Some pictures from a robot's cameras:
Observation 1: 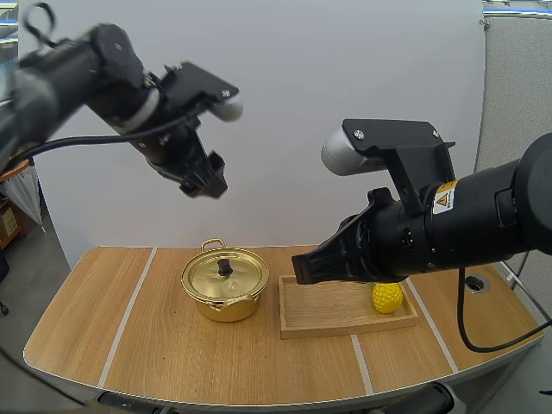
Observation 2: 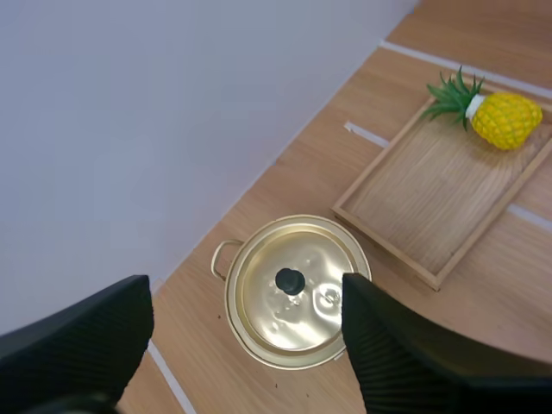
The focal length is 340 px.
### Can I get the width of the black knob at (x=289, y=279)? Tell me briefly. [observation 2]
Best guess: 3.7cm.

